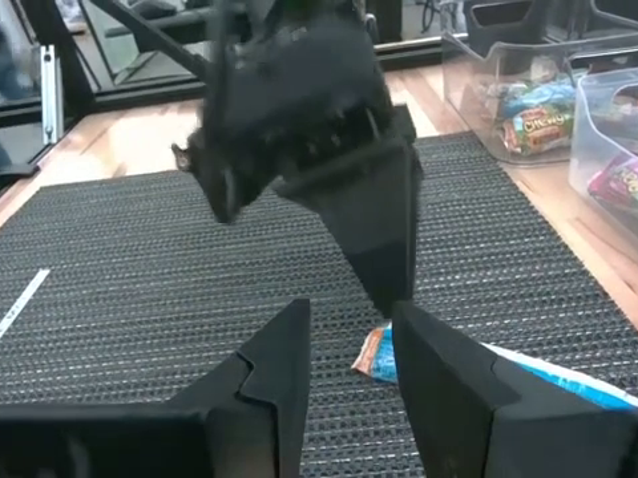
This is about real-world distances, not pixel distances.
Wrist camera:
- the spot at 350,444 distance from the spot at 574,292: 7 in
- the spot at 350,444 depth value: 8 in
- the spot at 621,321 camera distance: 10 in
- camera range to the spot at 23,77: 29 in
